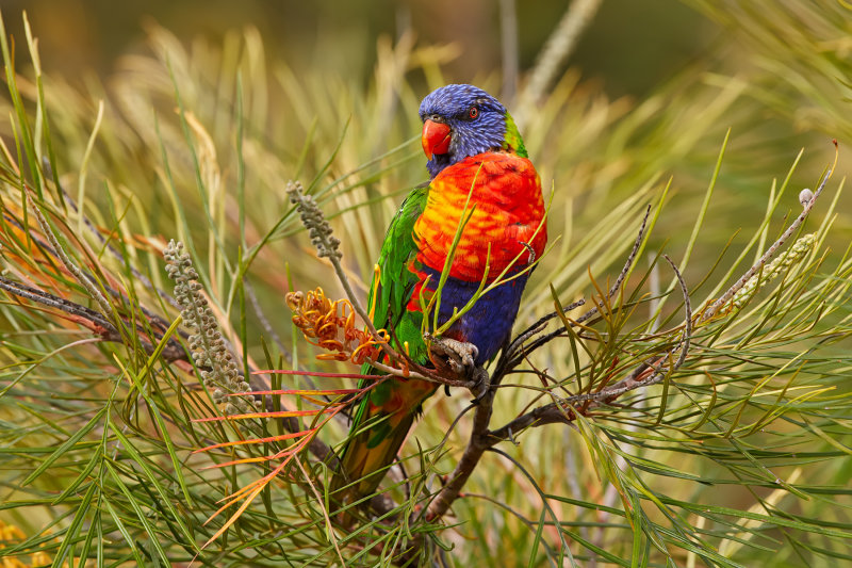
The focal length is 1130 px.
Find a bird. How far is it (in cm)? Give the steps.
Location: (421, 260)
Opposite edges: (363, 497), (501, 103)
Size in pixels = sqrt((501 - 363)^2 + (497 - 103)^2) = 417 px
Real size ≈ 24.0 cm
Distance = focal length * real size / size in pixels = 1130 * 24.0 / 417 = 65.0 cm
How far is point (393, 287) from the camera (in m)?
0.656
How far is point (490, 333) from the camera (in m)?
0.653
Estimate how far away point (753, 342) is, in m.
0.532
